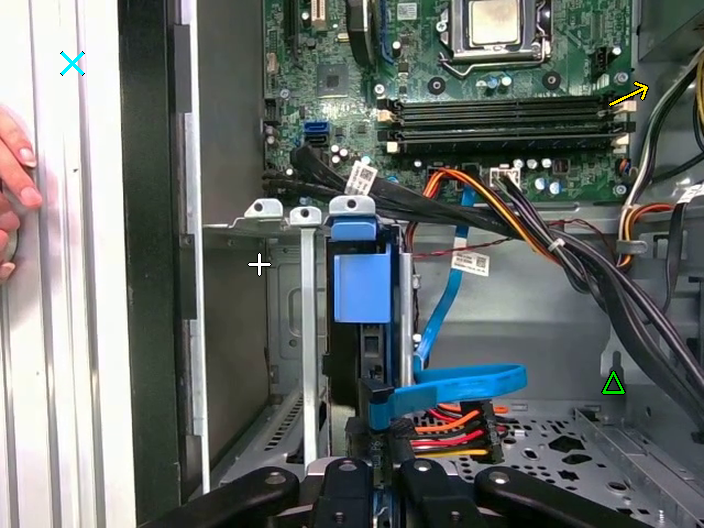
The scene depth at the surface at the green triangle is 31.1 cm.
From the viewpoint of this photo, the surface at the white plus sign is 30.8 cm away.
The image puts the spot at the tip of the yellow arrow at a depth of 29.1 cm.
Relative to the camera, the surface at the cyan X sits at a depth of 34.9 cm.
